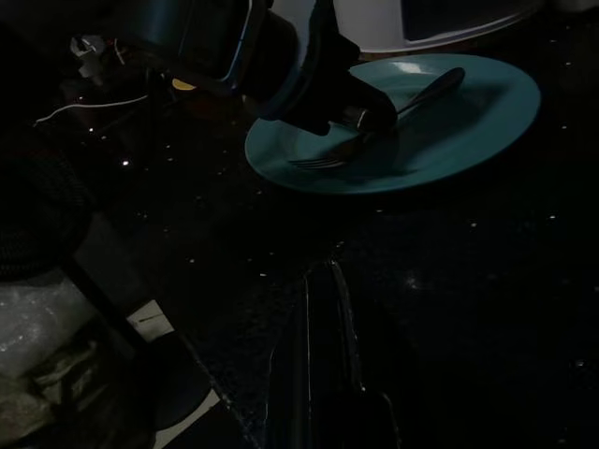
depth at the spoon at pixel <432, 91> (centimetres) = 29
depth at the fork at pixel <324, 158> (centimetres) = 28
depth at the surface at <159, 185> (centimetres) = 33
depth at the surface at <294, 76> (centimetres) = 20
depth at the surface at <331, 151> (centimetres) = 28
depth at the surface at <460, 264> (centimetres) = 18
